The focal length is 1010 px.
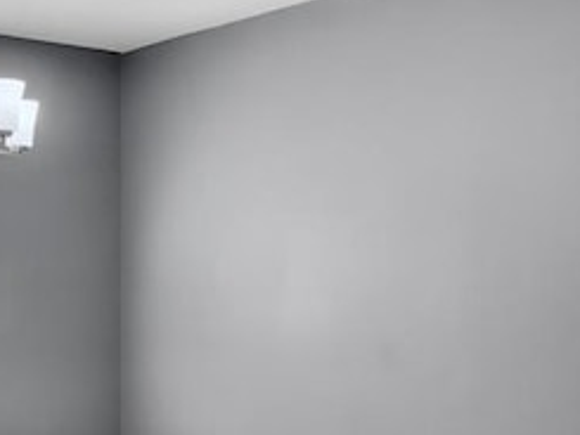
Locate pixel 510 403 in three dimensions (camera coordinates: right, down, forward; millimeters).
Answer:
(869, 751, 4204)

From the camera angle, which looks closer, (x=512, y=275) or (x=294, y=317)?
(x=512, y=275)

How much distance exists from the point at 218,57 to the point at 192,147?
51cm

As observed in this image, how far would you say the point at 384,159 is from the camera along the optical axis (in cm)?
471

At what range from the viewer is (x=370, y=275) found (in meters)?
4.73

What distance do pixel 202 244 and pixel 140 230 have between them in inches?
20.8

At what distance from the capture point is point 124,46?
19.2 ft

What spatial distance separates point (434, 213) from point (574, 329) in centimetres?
79

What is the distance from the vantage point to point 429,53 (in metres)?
4.57

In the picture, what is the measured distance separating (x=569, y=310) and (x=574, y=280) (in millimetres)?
119

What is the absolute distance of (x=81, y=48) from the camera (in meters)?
5.83

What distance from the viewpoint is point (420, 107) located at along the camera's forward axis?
460cm

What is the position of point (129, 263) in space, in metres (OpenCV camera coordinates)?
(-0.95, 0.27, 5.94)

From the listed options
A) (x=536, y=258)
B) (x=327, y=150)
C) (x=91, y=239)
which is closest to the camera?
(x=536, y=258)

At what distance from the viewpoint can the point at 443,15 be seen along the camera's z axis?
14.9 ft

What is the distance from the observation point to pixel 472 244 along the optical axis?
4372 millimetres

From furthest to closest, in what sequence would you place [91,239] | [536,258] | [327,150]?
[91,239] > [327,150] > [536,258]

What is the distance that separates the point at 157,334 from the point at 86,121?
51.6 inches

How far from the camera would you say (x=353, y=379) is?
15.6 ft

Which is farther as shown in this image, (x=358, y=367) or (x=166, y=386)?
(x=166, y=386)

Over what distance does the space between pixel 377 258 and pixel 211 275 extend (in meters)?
1.13

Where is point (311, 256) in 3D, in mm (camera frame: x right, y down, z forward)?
(95, 193, 4992)

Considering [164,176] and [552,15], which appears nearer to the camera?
[552,15]
